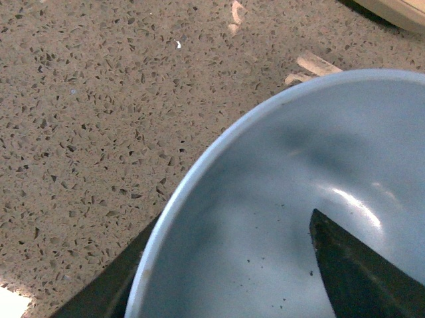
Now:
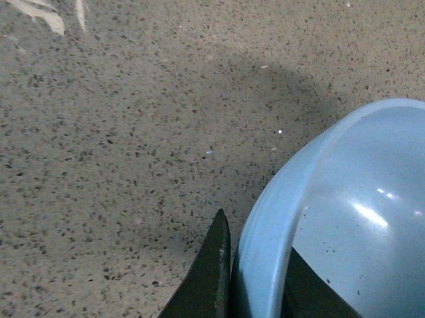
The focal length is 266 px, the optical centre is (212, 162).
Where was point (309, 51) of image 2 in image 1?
out of view
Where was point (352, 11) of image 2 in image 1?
out of view
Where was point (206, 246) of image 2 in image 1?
on the gripper
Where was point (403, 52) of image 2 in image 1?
out of view
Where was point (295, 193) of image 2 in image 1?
moved
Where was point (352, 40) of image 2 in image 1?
out of view
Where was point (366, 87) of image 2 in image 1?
out of view
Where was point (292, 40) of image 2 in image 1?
out of view
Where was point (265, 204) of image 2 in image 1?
moved
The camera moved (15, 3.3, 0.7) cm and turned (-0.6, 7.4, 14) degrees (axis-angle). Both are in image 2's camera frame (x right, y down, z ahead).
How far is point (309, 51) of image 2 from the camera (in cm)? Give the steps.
Same point in image 1: out of view, so can't triangulate
Estimated depth ≈ 17.8 cm
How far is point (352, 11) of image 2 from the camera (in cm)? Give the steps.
Same point in image 1: out of view, so can't triangulate
Estimated depth ≈ 19.7 cm
